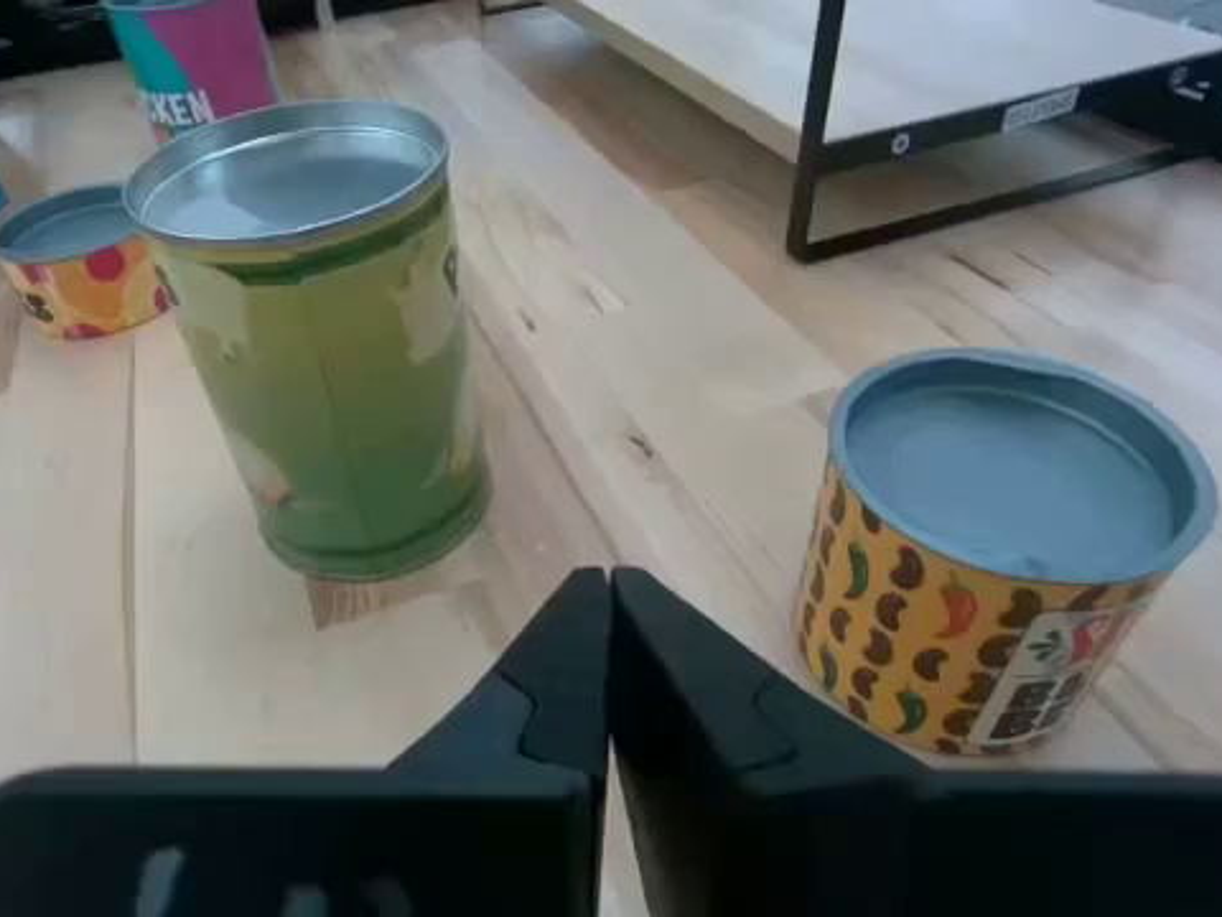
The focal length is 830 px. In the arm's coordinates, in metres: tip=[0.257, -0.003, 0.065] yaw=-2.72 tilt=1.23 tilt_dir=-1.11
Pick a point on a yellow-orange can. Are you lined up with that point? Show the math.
Yellow-orange can: pixel (1017, 505)
Where the gripper would land, going straight down: (635, 866)
Gap right in the picture ≈ 0.074 m
Gap up in the picture ≈ 0.037 m
Picture right, in the arm's axes = (cos(yaw), sin(yaw)) = (cos(-2.72), sin(-2.72)) = (-0.912, -0.409)
Picture up, in the arm's axes = (-sin(yaw), cos(yaw)) = (0.409, -0.912)
Move = gap right × picture right + gap up × picture up = 0.074 × (-0.912, -0.409) + 0.037 × (0.409, -0.912) = (-0.052, -0.064) m
Target = tip + move = (0.257, -0.003) + (-0.052, -0.064) = (0.205, -0.067) m
Length of the move = √((-0.052)² + (-0.064)²) = 0.082 m
Lined up (within 0.02 m)? 0.082 ≥ 0.02, so no
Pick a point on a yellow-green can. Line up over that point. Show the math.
Yellow-green can: pixel (309, 398)
Where the gripper would land, going straight down: (635, 866)
Gap right in the picture ≈ -0.062 m
Gap up in the picture ≈ 0.072 m
Picture right, in the arm's axes = (cos(yaw), sin(yaw)) = (cos(-2.72), sin(-2.72)) = (-0.912, -0.409)
Picture up, in the arm's axes = (-sin(yaw), cos(yaw)) = (0.409, -0.912)
Move = gap right × picture right + gap up × picture up = -0.062 × (-0.912, -0.409) + 0.072 × (0.409, -0.912) = (0.086, -0.040) m
Target = tip + move = (0.257, -0.003) + (0.086, -0.040) = (0.343, -0.043) m
Length of the move = √(0.086² + (-0.040)²) = 0.095 m
Lined up already (within 0.02 m)? 0.095 ≥ 0.02, so no
